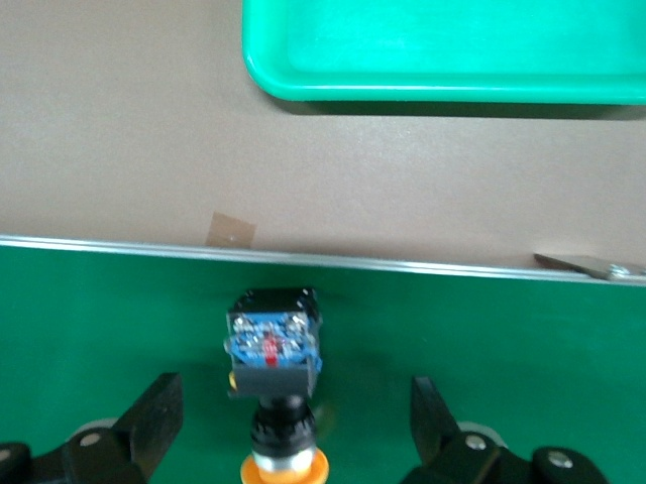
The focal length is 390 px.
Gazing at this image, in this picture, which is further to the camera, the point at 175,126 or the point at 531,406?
the point at 175,126

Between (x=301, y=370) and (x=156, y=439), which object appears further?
(x=301, y=370)

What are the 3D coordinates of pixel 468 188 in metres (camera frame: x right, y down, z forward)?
(0.086, -0.034, 0.235)

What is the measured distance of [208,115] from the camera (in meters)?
0.243

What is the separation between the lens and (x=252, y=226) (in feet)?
0.818

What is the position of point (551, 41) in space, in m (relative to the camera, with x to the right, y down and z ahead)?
(0.129, -0.115, 0.220)

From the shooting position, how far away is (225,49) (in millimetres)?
237

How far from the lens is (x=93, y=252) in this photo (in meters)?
0.185

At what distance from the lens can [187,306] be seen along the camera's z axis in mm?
184

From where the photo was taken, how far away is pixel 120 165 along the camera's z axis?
25.2 centimetres

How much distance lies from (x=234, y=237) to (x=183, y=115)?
0.083 metres

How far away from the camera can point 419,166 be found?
0.773 feet

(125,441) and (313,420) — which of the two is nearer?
(125,441)

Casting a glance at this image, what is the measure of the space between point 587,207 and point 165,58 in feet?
0.894

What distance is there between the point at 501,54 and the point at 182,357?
23.9 centimetres

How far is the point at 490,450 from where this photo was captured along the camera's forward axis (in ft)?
0.329

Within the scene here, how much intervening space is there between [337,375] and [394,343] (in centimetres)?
3.1

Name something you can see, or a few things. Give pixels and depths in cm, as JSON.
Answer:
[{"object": "belt", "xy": [485, 343], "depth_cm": 17.4}]
